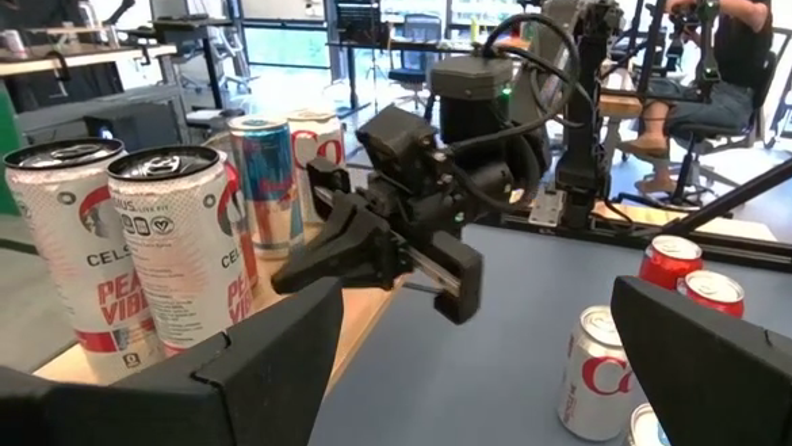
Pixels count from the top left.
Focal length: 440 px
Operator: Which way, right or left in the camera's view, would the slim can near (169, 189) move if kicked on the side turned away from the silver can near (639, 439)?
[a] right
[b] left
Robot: a
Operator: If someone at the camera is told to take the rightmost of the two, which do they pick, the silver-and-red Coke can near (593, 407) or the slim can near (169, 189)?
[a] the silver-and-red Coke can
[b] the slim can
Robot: a
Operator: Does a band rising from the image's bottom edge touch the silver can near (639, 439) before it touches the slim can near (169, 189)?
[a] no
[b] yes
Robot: b
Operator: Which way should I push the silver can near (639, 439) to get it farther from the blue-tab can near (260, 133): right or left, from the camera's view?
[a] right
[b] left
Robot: a
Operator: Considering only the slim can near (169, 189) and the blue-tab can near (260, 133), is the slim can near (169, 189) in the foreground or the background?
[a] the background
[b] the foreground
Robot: b
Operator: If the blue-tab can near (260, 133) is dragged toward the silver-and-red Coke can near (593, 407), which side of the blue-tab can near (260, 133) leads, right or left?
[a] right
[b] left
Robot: a
